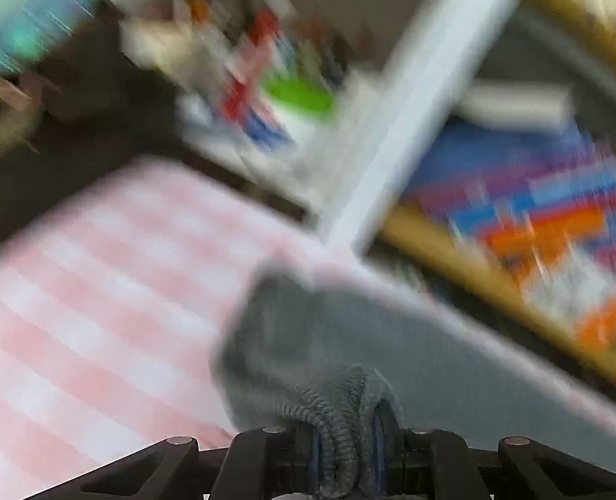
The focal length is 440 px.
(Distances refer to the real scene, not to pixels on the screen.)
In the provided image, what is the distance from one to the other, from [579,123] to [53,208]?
51.8 cm

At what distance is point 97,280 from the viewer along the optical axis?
0.259 meters

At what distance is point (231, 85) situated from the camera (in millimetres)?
531

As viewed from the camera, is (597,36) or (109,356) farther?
(597,36)

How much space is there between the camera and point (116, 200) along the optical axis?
0.332 metres

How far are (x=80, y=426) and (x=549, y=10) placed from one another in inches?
20.07

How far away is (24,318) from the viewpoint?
0.210 m

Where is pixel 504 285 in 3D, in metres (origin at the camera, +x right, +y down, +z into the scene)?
(0.213, 0.035, 0.442)

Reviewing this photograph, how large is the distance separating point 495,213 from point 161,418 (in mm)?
410

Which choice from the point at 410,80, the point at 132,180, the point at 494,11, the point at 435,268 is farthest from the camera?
the point at 435,268

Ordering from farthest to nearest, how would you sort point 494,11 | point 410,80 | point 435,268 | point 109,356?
point 435,268 > point 410,80 > point 494,11 > point 109,356

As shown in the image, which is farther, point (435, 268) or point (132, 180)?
point (435, 268)

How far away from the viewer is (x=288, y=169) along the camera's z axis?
0.478 m

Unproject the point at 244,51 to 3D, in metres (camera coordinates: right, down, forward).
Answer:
(-0.087, -0.261, 0.530)

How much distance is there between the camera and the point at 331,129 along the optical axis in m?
0.458

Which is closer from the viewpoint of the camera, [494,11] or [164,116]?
[494,11]

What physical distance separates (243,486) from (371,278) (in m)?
0.337

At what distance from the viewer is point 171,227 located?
13.23 inches

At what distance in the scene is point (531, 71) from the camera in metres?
0.482

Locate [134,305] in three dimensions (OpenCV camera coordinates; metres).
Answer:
(-0.109, 0.032, 0.257)

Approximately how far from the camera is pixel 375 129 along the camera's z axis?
1.466 ft

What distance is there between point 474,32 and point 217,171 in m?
0.279

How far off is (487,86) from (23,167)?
1.297 ft
